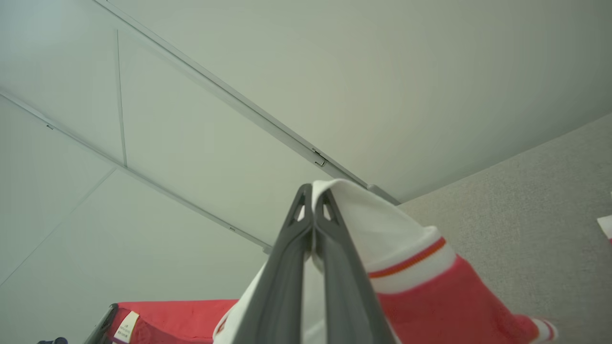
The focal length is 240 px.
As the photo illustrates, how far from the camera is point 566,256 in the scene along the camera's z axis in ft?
0.701

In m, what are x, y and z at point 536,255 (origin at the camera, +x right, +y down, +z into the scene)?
(0.240, 0.088, 0.235)

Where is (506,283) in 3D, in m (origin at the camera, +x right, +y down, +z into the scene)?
(0.214, 0.120, 0.242)

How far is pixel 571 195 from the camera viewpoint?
0.239 metres

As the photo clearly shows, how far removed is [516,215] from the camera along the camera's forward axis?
27.4 centimetres

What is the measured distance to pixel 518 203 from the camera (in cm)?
27.9

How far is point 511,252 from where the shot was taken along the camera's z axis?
255 mm

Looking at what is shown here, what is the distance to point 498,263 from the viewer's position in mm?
260

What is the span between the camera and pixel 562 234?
8.92 inches

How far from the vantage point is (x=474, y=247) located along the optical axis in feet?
0.957

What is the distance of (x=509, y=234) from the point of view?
0.268m

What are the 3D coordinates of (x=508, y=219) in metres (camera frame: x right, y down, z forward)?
(0.246, 0.059, 0.278)
